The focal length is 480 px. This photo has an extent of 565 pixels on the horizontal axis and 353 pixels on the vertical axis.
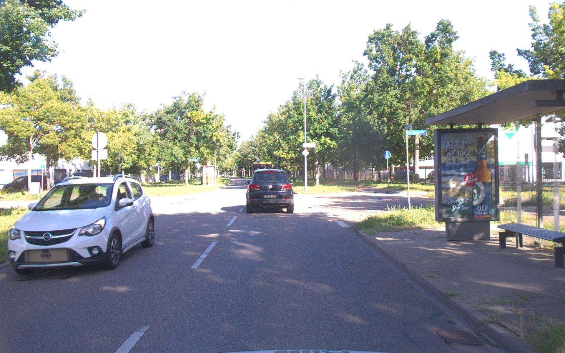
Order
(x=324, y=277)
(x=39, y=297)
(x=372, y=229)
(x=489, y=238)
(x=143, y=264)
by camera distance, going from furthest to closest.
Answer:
(x=372, y=229), (x=489, y=238), (x=143, y=264), (x=324, y=277), (x=39, y=297)

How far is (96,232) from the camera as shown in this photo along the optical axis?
799 centimetres

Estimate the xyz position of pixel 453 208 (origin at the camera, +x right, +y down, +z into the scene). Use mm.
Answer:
(3483, 699, 9954)

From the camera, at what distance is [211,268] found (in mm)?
7882

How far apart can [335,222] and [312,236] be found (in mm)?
3433

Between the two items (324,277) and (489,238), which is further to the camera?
(489,238)

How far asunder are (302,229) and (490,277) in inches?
272

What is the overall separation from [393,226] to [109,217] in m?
7.41

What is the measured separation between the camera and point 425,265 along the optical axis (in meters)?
7.71

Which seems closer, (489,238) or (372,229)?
(489,238)

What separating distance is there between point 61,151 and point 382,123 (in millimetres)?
25605

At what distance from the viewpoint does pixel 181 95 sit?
167 feet

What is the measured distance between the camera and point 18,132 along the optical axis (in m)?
34.7

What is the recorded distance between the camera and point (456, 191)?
9.98 meters

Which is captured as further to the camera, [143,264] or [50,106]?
[50,106]

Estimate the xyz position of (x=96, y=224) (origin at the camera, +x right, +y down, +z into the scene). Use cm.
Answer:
(-322, 83, 804)

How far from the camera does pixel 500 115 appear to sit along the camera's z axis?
28.3 ft

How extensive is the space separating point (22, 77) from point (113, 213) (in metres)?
6.07

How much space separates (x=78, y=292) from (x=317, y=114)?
121 ft

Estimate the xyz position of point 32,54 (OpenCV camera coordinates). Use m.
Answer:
(-6.06, -2.69, 11.31)

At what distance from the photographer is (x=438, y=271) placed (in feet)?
23.9

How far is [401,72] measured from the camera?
3938 cm

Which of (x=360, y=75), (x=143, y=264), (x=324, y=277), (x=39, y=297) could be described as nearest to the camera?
(x=39, y=297)
